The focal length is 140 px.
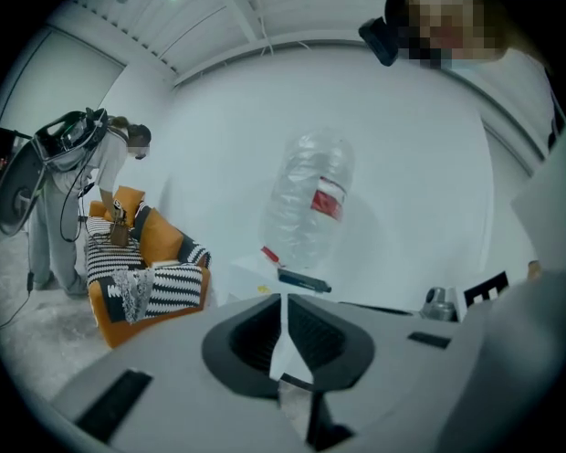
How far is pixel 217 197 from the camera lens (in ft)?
2.874

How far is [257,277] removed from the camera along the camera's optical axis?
37.3 cm

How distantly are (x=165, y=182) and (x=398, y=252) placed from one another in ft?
6.410

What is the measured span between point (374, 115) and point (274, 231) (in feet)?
2.932

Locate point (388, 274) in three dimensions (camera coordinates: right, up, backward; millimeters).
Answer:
(491, -224, -528)

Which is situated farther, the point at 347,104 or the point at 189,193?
the point at 189,193

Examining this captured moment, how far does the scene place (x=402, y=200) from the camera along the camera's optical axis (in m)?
0.533

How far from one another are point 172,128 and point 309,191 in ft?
6.952

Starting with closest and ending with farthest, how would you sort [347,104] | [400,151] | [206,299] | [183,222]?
[400,151], [347,104], [206,299], [183,222]

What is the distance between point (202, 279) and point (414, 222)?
1.203 m

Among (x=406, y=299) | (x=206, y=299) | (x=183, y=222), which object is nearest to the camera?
(x=406, y=299)

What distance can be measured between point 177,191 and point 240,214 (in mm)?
773

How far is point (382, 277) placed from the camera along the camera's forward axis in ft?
1.757

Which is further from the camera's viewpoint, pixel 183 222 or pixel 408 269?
pixel 183 222

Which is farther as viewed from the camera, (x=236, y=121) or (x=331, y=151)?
(x=236, y=121)

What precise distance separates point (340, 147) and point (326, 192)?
0.160m

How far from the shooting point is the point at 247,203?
79.6cm

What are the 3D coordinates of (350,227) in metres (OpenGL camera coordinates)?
(0.313, -0.006, -0.603)

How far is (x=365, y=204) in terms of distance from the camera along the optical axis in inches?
23.21

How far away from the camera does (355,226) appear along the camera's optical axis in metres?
0.596

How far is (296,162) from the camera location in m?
0.401

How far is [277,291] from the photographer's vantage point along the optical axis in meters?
0.354

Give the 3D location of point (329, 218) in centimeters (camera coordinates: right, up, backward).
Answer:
(13.8, 2.3, -39.8)
